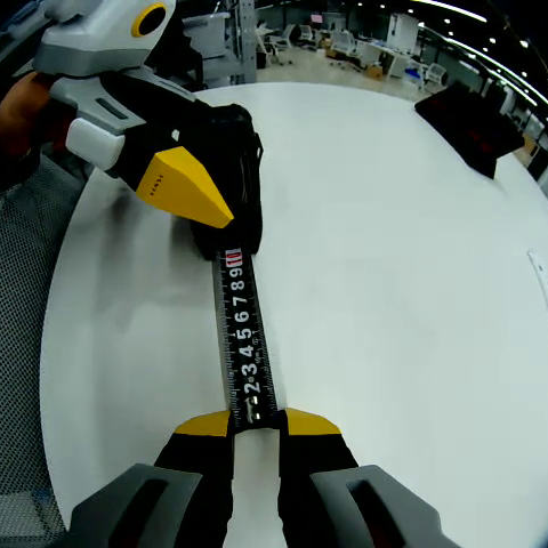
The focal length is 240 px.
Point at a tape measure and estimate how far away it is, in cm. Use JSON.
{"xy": [246, 362], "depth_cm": 11.6}
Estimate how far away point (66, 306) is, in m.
0.158
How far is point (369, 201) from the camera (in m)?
0.187
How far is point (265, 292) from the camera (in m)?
0.158
